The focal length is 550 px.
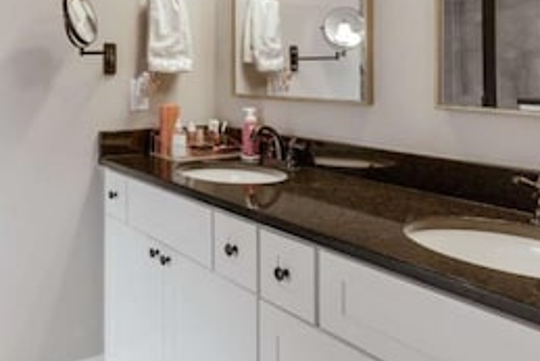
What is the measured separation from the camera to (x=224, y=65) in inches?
93.5

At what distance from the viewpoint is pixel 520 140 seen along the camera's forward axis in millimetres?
1525

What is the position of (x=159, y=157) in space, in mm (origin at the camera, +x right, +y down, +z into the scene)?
(-439, -94, 2121)

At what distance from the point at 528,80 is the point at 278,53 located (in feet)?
2.97

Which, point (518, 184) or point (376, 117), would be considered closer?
point (518, 184)

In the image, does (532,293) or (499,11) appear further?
(499,11)

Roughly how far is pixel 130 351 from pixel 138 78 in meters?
1.02

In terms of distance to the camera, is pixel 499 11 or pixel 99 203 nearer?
pixel 499 11

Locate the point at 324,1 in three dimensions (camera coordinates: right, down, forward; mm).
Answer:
(181, -627, 1899)

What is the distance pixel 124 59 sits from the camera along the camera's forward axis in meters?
2.08

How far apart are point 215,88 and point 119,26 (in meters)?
0.55

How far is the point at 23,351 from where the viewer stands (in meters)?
2.02

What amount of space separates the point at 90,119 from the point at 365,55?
1.03m

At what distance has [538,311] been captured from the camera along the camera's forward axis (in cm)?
92

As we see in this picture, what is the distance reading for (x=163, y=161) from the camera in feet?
6.70

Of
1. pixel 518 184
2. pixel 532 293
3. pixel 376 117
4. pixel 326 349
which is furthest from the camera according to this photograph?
pixel 376 117

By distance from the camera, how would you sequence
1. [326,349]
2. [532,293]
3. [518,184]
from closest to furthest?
[532,293]
[326,349]
[518,184]

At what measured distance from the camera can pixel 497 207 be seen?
155 cm

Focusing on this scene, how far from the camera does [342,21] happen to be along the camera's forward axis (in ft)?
6.05

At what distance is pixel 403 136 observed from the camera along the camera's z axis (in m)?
1.76

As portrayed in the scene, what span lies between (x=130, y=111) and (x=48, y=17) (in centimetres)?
50

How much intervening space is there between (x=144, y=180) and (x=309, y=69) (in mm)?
718

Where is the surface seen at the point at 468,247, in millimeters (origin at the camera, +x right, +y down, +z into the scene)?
(424, 131, 1412)
